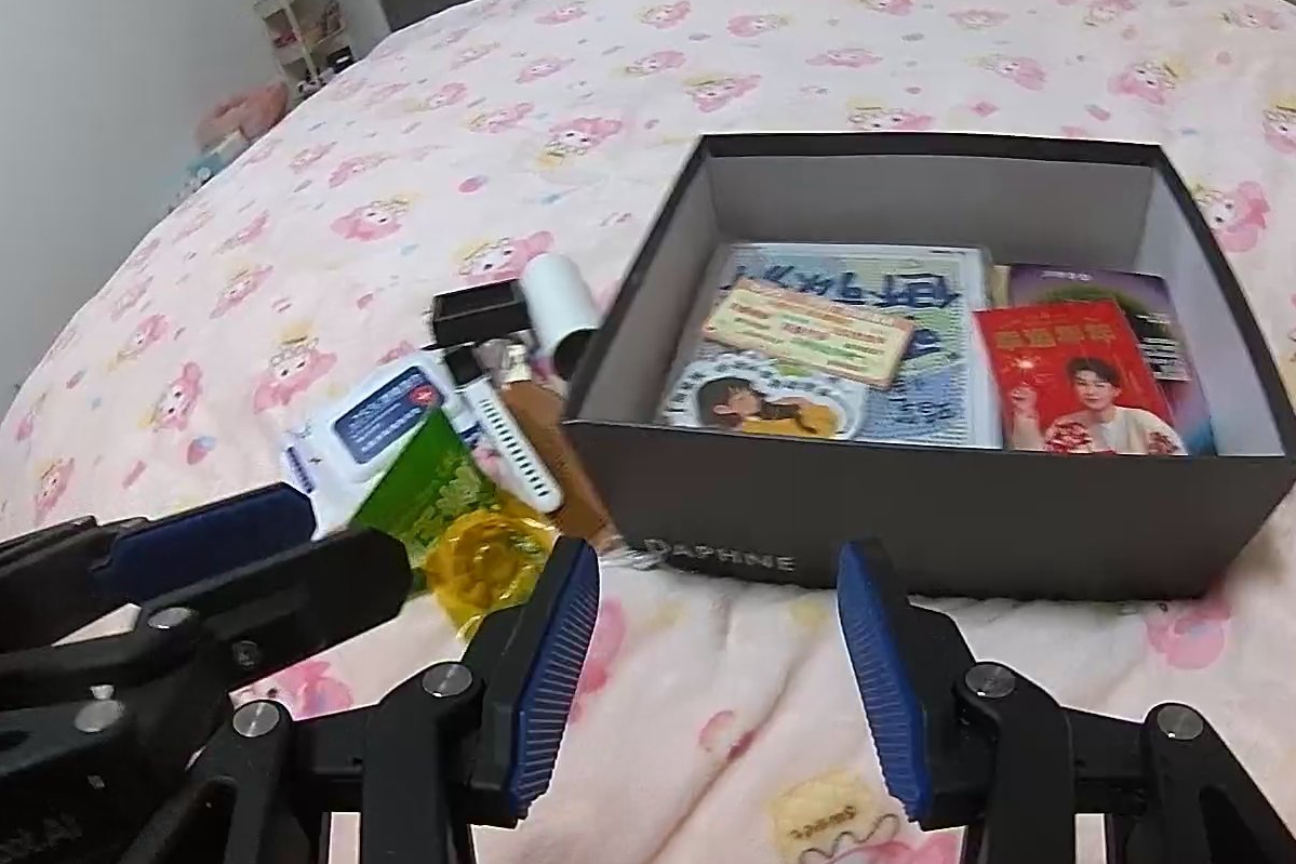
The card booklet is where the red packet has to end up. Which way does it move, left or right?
left
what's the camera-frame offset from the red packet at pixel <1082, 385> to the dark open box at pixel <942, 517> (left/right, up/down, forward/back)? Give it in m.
left by 0.095 m, down by 0.048 m and back by 0.057 m
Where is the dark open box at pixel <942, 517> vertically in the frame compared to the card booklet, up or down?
down
